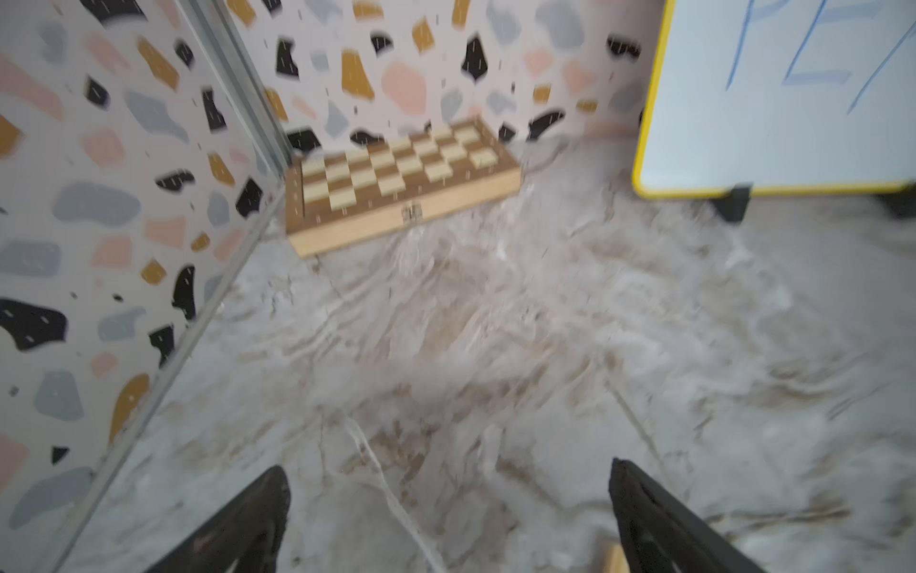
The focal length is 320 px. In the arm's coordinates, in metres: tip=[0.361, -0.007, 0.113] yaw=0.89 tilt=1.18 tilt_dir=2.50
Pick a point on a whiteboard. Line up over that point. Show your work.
Whiteboard: at (780, 106)
Spot straight below the gripper: (467, 531)
Offset right in the image ≈ 0.265 m
Offset up in the image ≈ 0.256 m
Image right, in the arm's axes = (cos(yaw), sin(yaw)) = (cos(0.89), sin(0.89)) = (0.629, 0.777)
Image up, in the arm's axes = (-sin(yaw), cos(yaw)) = (-0.777, 0.629)
Move = offset right × image right + offset up × image up = 0.265 × (0.629, 0.777) + 0.256 × (-0.777, 0.629) = (-0.032, 0.367) m
New position = tip + move = (0.361, -0.007) + (-0.032, 0.367) = (0.329, 0.360) m
Length of the move = √((-0.032)² + 0.367²) = 0.368 m
Lined up already (within 0.02 m)? 0.368 ≥ 0.02, so no
